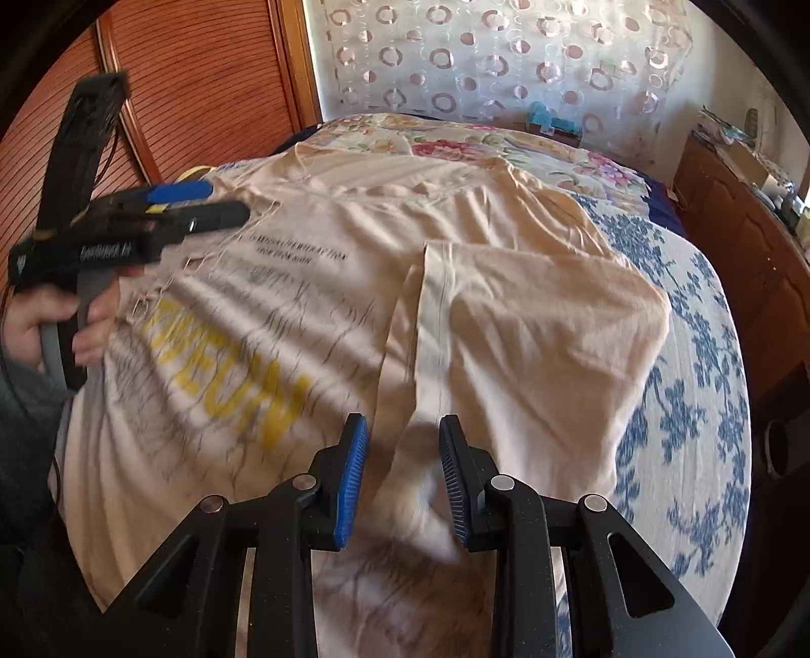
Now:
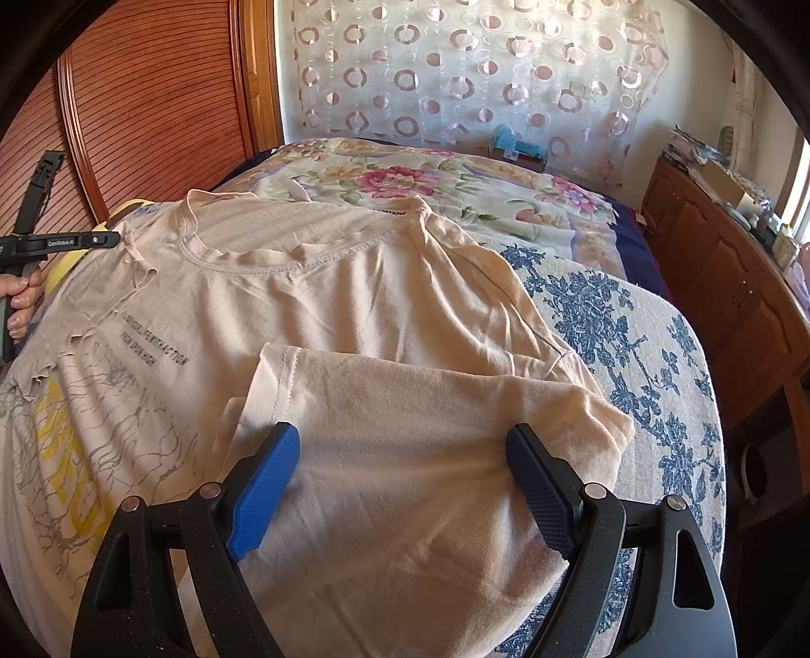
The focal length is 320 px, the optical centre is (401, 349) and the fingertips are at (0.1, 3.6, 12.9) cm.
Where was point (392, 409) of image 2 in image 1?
[524, 276]
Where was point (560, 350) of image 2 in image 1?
[616, 254]
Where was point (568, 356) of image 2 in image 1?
[621, 258]
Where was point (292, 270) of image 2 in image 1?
[420, 199]
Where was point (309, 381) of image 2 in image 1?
[464, 259]
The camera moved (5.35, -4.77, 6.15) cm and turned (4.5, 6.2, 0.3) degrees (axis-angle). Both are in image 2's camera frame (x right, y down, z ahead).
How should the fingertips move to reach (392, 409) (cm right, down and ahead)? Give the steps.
In image 1: (524, 276)
Lens distortion: small
With the camera's turn undone = (524, 276) rotated by (-4.5, -6.2, -0.3) degrees = (484, 304)
Shift in y = 304 − 409 = -105 px
Pixels from centre = 304 − 349 = -45 px
Depth = (focal length × move down − pixels from centre × move ahead) / shift = (320 × (-4.77) − (-45) × 6.15) / (-105) = (-1526.4 − (-276.75)) / (-105) = -1249.65 / (-105) = 11.9 cm
Right of the camera = (x − centre x) × depth / focal length = (392 − 401) × 11.9 / 320 = -0.3 cm
Down from the camera = (y − centre y) × depth / focal length = (409 − 349) × 11.9 / 320 = 2.2 cm
Offset = (right, down, depth) − fingertips = (-0.3, 2.2, 11.9) − (0.1, 3.6, 12.9) = (-0.4, -1.4, -1.0) cm
Between the fingers? maybe
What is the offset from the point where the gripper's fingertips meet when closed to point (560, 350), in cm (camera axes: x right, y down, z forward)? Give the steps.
In image 1: (616, 254)
Lens distortion: too large to triangulate
Estimated depth ≈ 15.1 cm
Right of the camera ≈ 8.2 cm
Down from the camera ≈ 0.0 cm
Offset = (right, down, depth) − fingertips = (8.2, 0.0, 15.1) − (0.1, 3.6, 12.9) = (8.1, -3.6, 2.2) cm
Between the fingers? no
